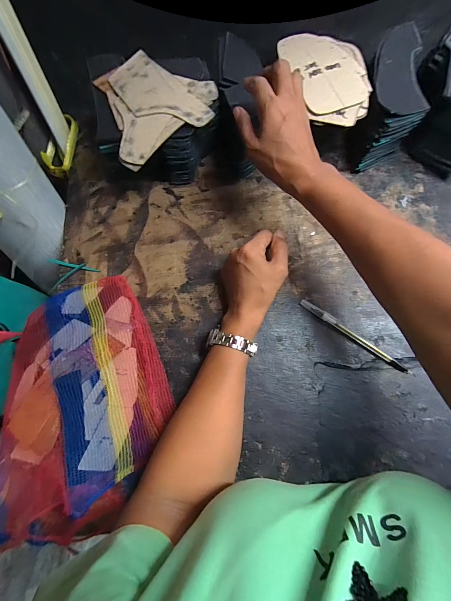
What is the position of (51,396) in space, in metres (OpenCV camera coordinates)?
(-0.207, 0.114, 0.309)

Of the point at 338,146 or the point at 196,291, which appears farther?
the point at 338,146

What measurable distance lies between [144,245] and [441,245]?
0.345 m

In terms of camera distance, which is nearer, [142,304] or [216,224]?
[142,304]

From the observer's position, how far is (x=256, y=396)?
1.062ft

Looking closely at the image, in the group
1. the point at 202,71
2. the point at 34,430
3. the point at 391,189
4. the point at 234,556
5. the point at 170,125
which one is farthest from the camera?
the point at 391,189

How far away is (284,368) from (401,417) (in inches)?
5.94

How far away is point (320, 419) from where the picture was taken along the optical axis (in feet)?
1.036

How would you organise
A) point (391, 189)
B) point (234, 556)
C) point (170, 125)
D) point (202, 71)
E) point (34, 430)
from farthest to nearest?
point (391, 189) → point (202, 71) → point (170, 125) → point (34, 430) → point (234, 556)

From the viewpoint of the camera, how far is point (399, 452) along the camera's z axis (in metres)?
0.304

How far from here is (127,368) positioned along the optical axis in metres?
0.326

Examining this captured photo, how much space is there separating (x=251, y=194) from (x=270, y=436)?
346 millimetres

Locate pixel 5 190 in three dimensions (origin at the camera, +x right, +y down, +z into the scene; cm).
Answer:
(-26.8, -13.3, 31.4)

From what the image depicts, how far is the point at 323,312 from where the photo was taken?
346mm

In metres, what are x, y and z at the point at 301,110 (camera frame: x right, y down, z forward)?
(0.081, -0.203, 0.276)

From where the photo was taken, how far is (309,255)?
1.246 feet

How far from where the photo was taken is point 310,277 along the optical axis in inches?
14.57

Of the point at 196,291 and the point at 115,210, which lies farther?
the point at 115,210

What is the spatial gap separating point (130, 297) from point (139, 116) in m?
0.235

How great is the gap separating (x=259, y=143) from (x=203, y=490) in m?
0.354

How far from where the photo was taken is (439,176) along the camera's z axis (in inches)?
16.43

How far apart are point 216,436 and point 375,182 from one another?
1.438ft

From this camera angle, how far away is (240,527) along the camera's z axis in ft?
0.561
